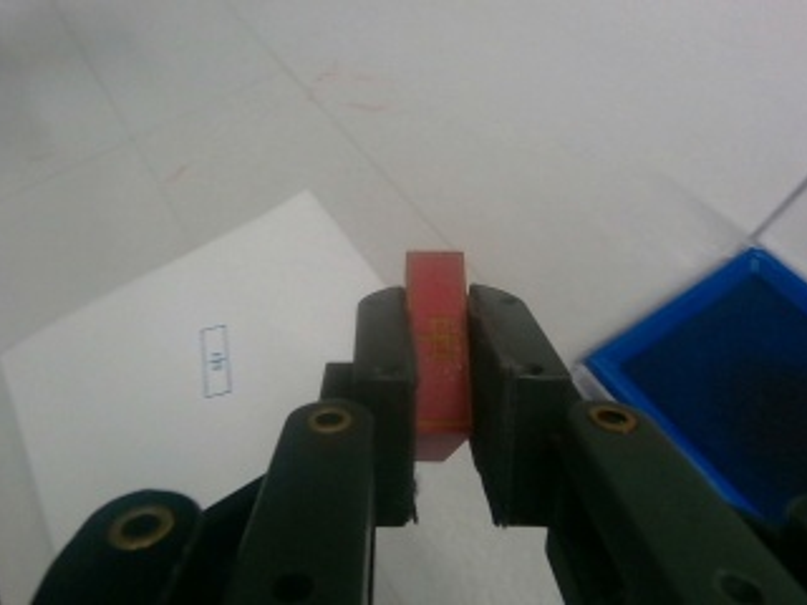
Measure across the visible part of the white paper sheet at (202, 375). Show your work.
Actual span ≈ 14.5 cm
Opposite edges: (30, 466), (378, 283)
Apparent span = √((378 - 30)² + (466 - 283)²) = 393 px
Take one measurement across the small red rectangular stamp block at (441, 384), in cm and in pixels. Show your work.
Actual span ≈ 4.0 cm
Opposite edges: (432, 253), (447, 457)
Apparent span = √((447 - 432)² + (457 - 253)²) = 205 px
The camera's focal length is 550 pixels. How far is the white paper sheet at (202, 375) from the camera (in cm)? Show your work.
Distance from the camera = focal length × actual span / apparent span = 550 × 14.5 / 393 = 20.3 cm
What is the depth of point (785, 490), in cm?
15.7
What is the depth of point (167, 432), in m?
0.198
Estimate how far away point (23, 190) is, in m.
0.274
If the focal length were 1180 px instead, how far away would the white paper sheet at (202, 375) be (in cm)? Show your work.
Distance from the camera = focal length × actual span / apparent span = 1180 × 14.5 / 393 = 43.5 cm
